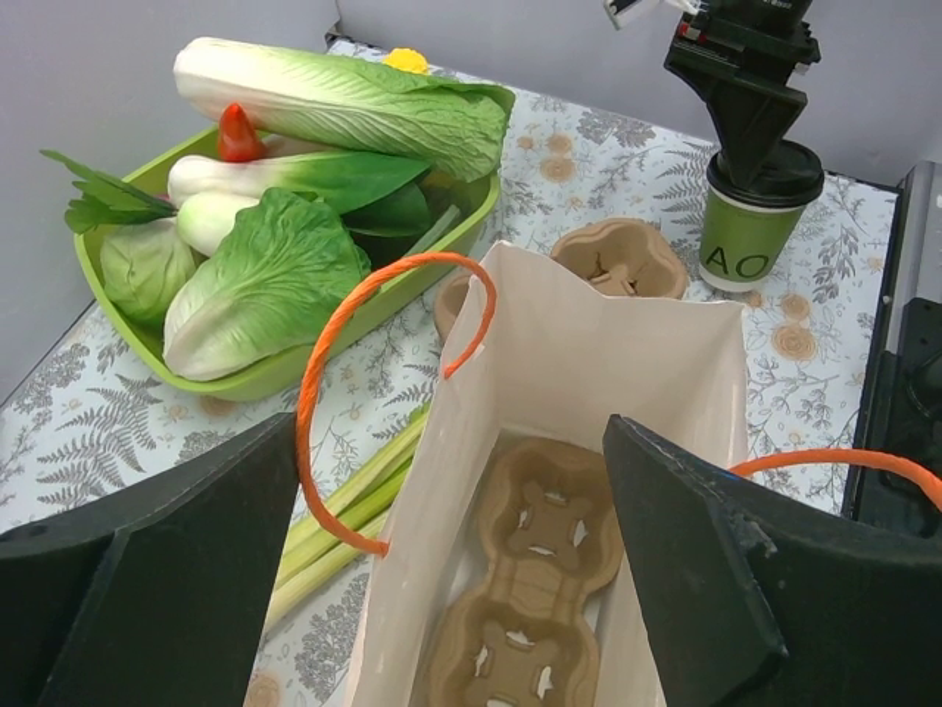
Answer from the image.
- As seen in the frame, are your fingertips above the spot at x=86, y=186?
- No
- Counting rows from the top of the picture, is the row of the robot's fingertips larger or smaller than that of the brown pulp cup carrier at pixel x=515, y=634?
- Smaller
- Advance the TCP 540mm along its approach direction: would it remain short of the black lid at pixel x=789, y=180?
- No
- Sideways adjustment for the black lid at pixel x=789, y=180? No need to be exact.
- 255mm right
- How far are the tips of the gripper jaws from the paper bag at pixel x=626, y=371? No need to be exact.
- 175mm
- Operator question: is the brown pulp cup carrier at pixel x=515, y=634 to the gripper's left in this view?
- No
